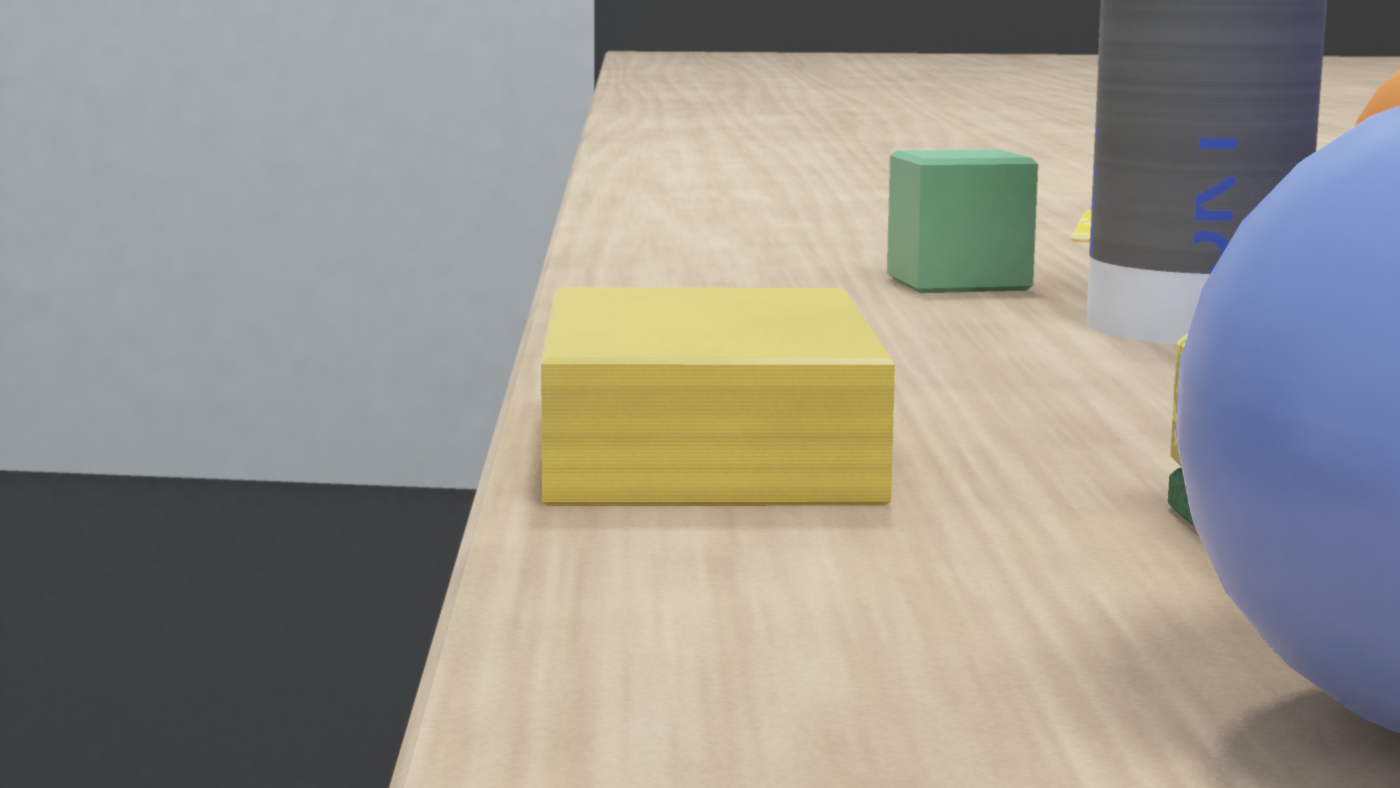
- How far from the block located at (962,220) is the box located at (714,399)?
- 8.2 inches
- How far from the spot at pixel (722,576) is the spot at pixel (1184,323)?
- 7.6 inches
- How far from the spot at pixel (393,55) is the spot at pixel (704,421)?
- 123.3 inches
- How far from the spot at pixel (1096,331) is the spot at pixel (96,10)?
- 125.7 inches
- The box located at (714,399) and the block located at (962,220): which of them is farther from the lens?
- The block
